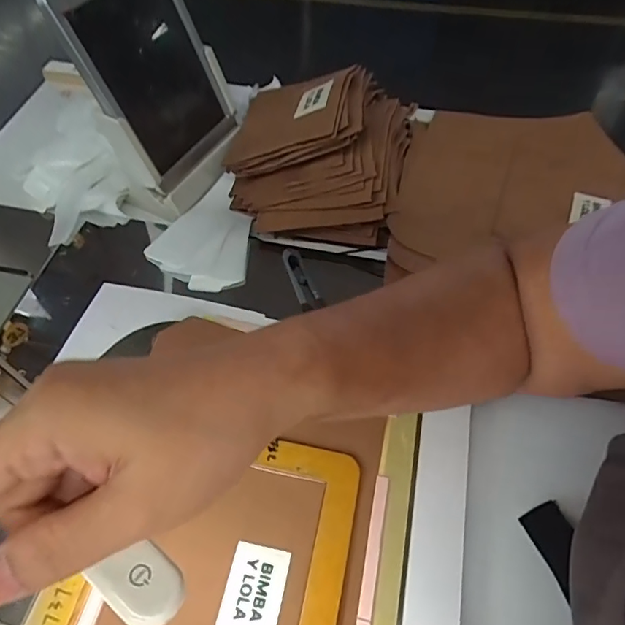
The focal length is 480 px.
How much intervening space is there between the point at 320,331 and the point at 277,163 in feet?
1.175

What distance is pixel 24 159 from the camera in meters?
0.633

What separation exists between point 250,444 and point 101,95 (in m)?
0.417

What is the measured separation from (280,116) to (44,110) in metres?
0.357

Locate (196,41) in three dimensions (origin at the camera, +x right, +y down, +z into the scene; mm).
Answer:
(-126, -294, 525)

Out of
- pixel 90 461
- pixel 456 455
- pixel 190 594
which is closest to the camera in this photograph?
pixel 90 461

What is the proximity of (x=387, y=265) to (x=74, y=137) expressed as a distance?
44.4 cm

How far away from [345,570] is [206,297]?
28.2 cm

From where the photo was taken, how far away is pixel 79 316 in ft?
1.611

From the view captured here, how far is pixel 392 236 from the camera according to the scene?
521 millimetres

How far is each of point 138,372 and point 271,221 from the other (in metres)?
0.389

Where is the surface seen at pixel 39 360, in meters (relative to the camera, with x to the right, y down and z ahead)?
(-0.262, 0.046, 0.462)

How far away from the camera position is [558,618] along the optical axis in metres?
0.360

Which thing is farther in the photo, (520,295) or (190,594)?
(190,594)

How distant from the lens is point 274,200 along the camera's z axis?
0.534 m

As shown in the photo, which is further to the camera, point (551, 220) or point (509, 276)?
point (551, 220)

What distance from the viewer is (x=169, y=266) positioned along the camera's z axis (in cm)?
51.7

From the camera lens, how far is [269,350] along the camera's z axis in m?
0.202

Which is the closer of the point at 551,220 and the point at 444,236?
the point at 444,236

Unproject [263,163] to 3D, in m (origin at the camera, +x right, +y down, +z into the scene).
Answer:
(-0.054, -0.165, 0.534)

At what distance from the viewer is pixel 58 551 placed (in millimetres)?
157

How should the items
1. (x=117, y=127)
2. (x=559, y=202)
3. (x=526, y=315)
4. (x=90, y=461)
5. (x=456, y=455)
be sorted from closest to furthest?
(x=90, y=461)
(x=526, y=315)
(x=456, y=455)
(x=117, y=127)
(x=559, y=202)

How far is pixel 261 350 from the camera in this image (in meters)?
0.201
